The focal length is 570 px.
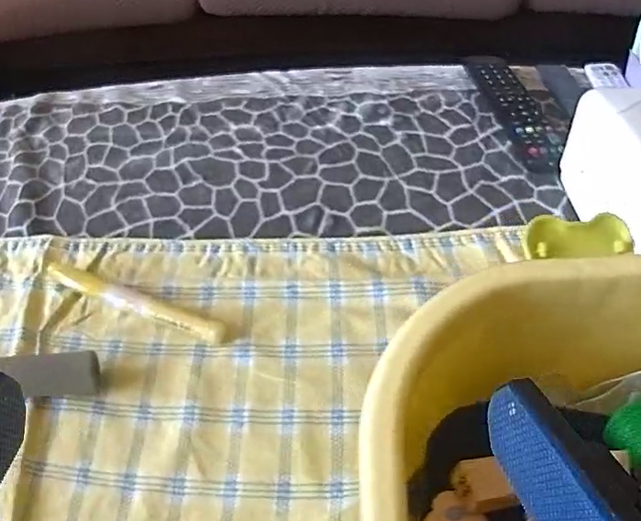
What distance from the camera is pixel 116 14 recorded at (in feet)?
3.141

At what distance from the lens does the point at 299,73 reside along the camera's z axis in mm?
593

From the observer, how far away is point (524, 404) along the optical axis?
102 mm

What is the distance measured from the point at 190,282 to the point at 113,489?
158 millimetres

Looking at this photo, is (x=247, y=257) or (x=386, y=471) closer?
(x=386, y=471)

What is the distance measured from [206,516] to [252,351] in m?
0.113

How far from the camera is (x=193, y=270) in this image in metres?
0.403

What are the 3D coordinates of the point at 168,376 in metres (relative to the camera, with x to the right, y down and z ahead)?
(-0.095, 0.075, 0.345)

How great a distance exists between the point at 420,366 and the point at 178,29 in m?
0.996

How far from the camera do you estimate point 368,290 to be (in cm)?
38.9

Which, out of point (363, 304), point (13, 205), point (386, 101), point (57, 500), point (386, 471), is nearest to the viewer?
point (386, 471)

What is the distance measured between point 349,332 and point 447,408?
6.32 inches

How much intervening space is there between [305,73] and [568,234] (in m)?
0.422

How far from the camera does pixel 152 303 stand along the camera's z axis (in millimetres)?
365

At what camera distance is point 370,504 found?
0.481 feet

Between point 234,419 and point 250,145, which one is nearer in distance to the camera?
point 234,419

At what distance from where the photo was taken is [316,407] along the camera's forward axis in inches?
13.07

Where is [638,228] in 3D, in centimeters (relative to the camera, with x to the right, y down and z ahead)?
(21.8, -1.7, 34.1)

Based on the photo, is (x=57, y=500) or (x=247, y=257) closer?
(x=57, y=500)

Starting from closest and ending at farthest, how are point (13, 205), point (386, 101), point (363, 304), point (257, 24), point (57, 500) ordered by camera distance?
1. point (57, 500)
2. point (363, 304)
3. point (13, 205)
4. point (386, 101)
5. point (257, 24)

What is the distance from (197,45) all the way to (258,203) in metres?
0.699

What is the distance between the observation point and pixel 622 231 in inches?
9.50

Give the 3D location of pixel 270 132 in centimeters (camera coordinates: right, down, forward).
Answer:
(-4.7, -12.0, 52.0)
